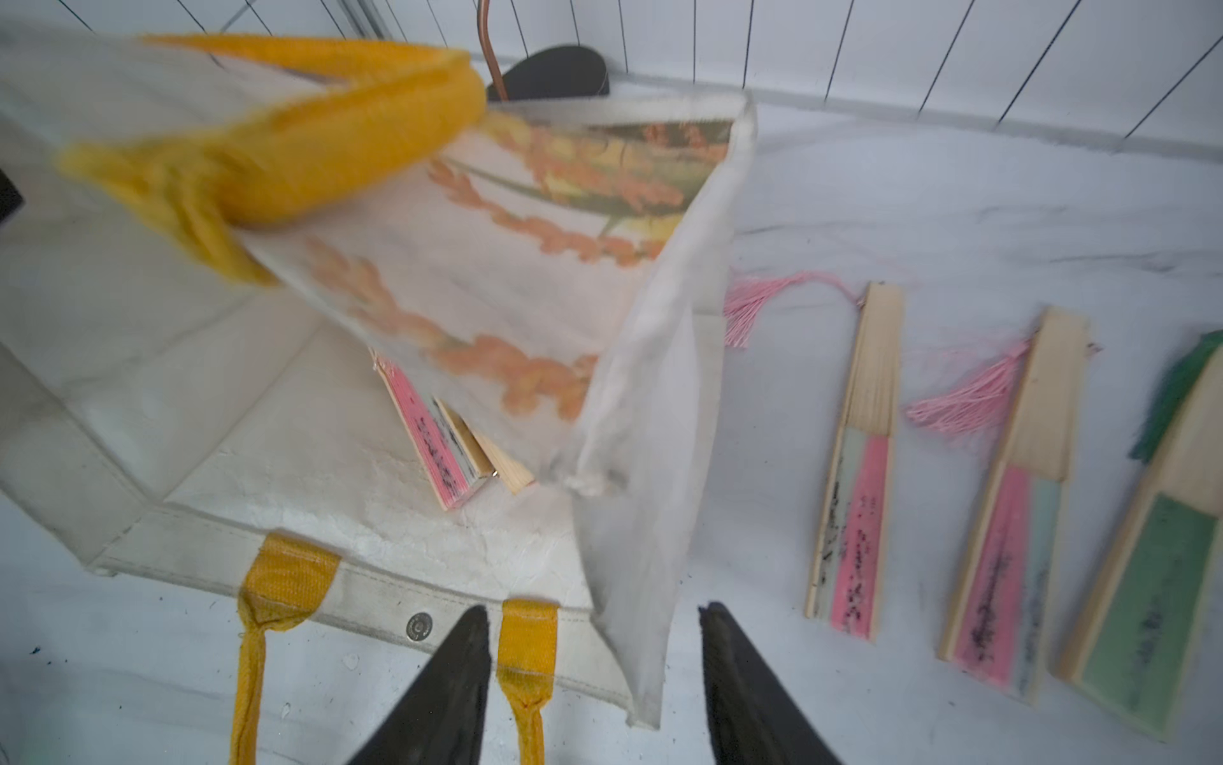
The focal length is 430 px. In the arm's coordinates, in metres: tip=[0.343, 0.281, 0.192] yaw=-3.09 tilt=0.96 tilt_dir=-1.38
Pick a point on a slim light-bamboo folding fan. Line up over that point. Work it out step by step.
Slim light-bamboo folding fan: at (851, 540)
Where the gripper would land: (600, 626)
Error right in the image ≈ 0.112 m
Error up in the image ≈ 0.041 m
Image right, in the arm's axes = (cos(yaw), sin(yaw)) = (cos(-3.09), sin(-3.09)) = (-0.999, -0.052)
Image up, in the arm's axes = (-sin(yaw), cos(yaw)) = (0.052, -0.999)
Move = error right × image right + error up × image up = 0.112 × (-0.999, -0.052) + 0.041 × (0.052, -0.999) = (-0.110, -0.047) m
Target = tip + move = (0.343, 0.281) + (-0.110, -0.047) = (0.233, 0.234) m
Distance to move = √((-0.110)² + (-0.047)²) = 0.120 m
Lined up before the move (within 0.02 m)? 0.120 ≥ 0.02, so no
